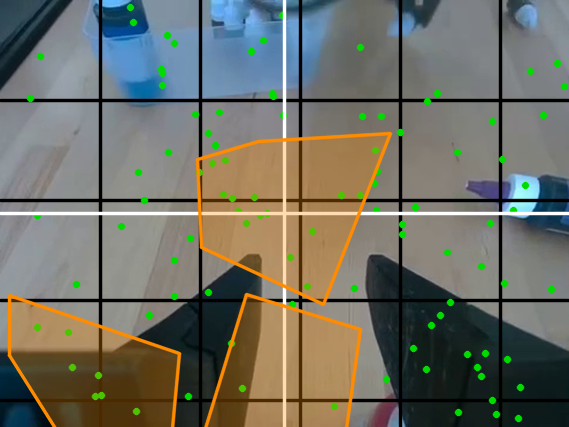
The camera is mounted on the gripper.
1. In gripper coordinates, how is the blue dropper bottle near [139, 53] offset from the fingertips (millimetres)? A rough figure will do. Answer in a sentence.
The move is 116 mm to the left, 66 mm up and 213 mm forward.
